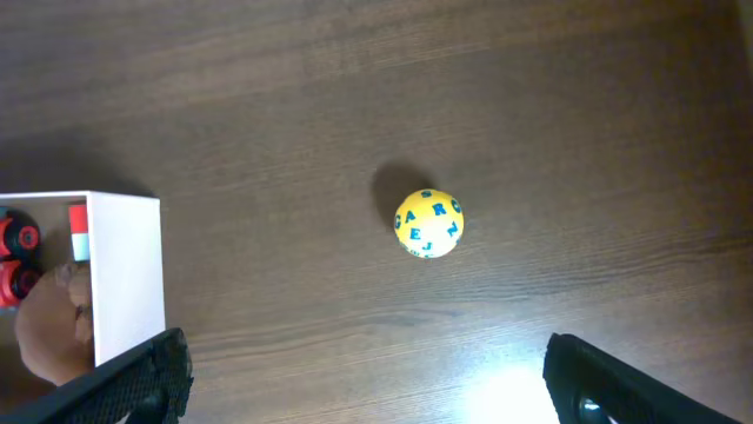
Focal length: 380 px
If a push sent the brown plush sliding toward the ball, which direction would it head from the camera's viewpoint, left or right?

right

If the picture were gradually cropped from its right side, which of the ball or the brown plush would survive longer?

the brown plush

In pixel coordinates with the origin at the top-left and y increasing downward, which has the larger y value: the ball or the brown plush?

the brown plush

